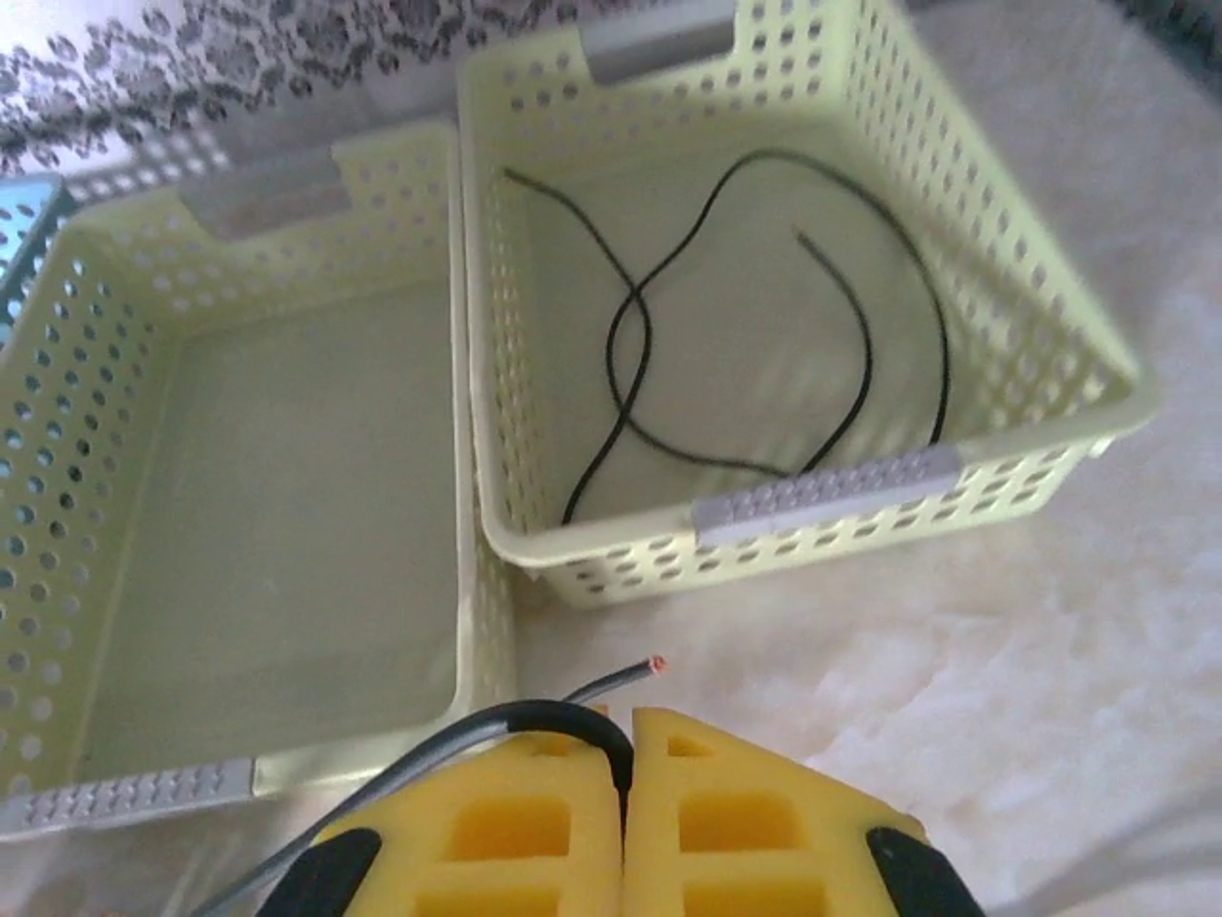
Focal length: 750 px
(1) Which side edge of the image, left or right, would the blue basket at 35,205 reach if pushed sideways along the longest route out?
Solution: right
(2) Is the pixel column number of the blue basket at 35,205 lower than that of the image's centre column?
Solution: yes
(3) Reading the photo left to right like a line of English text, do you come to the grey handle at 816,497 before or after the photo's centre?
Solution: after
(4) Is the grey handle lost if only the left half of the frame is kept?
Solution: yes
